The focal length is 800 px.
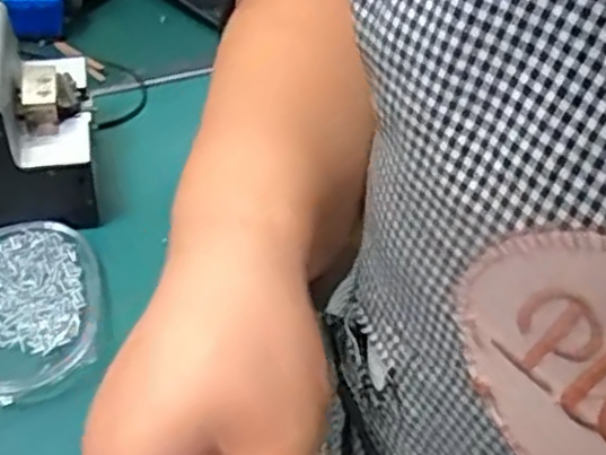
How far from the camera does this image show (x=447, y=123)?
0.23 metres

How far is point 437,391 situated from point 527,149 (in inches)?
4.00

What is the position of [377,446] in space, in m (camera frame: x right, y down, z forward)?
(0.028, 0.086, 0.329)

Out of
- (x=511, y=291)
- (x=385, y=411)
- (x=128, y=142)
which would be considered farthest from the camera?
(x=128, y=142)

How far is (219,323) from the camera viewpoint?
0.24 m

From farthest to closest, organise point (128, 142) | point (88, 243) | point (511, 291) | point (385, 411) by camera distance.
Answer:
1. point (128, 142)
2. point (88, 243)
3. point (385, 411)
4. point (511, 291)

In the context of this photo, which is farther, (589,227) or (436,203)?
(436,203)

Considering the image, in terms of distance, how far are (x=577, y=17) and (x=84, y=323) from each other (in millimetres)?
464

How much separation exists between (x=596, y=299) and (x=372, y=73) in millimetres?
91

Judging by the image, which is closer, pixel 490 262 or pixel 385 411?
pixel 490 262

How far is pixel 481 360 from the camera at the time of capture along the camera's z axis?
255 mm

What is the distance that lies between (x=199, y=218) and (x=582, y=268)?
0.409 ft

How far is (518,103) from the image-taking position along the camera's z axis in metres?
0.22

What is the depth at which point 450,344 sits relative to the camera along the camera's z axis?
10.43 inches

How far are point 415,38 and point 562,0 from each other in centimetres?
4.1

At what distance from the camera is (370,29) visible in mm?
243

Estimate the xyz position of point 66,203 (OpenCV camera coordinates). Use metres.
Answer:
(-0.190, -0.018, 0.625)

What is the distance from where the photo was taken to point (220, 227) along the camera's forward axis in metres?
0.27

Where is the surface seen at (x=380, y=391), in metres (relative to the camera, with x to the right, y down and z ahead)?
(0.029, 0.061, 0.315)

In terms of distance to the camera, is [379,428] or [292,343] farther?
[379,428]

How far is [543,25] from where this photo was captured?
0.21 meters

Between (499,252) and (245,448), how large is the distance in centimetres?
9.0

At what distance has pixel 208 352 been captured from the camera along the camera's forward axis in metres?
0.24
